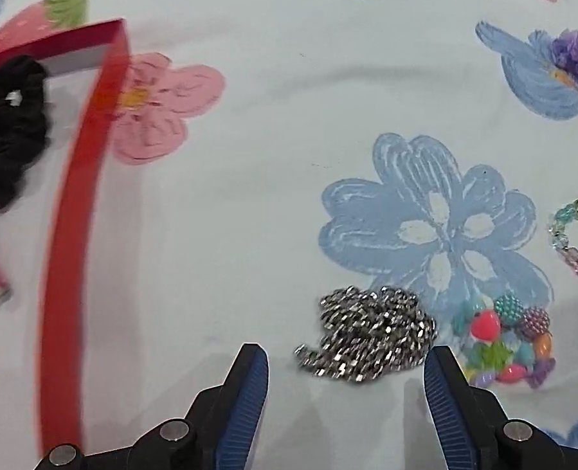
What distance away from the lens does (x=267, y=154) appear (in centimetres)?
17.4

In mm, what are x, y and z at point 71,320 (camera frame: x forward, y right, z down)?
(121, -77, 28)

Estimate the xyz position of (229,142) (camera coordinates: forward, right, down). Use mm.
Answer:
(175, -27, -42)

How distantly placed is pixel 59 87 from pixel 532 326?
27.1cm

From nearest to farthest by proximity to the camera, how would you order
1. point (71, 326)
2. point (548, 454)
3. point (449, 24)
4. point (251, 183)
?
point (548, 454), point (71, 326), point (251, 183), point (449, 24)

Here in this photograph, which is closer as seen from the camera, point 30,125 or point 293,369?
point 293,369

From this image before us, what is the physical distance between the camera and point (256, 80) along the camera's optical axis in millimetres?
195

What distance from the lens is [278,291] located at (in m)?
0.144

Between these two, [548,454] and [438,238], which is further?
[438,238]

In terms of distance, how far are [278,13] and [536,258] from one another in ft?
0.675

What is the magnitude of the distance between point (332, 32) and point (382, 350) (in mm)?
186

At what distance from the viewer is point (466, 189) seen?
176mm

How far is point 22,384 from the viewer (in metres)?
0.116

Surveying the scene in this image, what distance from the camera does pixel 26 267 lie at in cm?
13.9

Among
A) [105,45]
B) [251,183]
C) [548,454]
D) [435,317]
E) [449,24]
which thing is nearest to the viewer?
[548,454]

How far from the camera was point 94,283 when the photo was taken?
13.8cm

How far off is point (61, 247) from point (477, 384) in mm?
158

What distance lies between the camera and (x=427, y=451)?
0.117 m

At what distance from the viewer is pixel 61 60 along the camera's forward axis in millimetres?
189

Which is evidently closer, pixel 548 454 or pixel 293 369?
pixel 548 454

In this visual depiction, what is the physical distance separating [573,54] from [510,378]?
28.6cm

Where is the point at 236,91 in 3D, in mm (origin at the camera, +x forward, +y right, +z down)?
(191, -28, -72)
